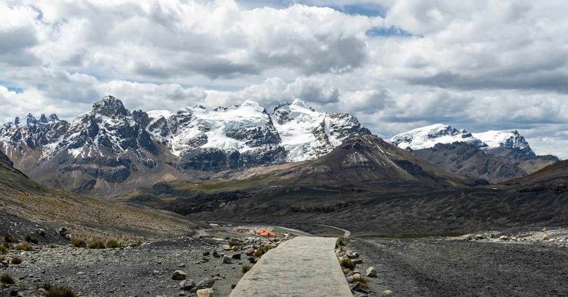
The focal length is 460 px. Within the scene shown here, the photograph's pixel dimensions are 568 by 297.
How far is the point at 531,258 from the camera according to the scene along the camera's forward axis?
3119cm

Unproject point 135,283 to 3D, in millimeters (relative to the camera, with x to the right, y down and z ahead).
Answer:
(-7793, 7109, 24109)

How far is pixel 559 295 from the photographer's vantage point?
2183 centimetres

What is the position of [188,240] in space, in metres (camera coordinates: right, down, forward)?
(-11.10, 10.74, 53.41)

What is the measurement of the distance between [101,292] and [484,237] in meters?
55.5

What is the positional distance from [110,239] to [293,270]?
99.5 ft

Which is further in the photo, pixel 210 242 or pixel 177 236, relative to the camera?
pixel 177 236

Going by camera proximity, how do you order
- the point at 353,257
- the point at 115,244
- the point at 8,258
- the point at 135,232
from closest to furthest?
the point at 8,258, the point at 353,257, the point at 115,244, the point at 135,232

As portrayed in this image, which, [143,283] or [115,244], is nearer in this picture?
[143,283]

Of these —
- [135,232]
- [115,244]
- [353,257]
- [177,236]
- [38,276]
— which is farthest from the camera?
[177,236]

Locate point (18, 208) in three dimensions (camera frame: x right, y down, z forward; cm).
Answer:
(-3442, 780, 5956)

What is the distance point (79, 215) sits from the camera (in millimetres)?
72438

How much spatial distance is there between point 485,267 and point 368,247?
60.1ft

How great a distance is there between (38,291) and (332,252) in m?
23.0

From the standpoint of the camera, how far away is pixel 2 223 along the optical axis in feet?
145

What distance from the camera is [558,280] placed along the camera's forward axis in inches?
977

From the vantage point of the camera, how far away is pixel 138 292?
22031 millimetres

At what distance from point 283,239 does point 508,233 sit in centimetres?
3976

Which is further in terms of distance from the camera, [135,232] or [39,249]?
[135,232]

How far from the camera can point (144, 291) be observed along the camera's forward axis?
22391mm

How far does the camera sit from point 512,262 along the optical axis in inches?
1199

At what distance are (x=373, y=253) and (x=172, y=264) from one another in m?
17.7

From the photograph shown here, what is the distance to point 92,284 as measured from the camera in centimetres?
2311
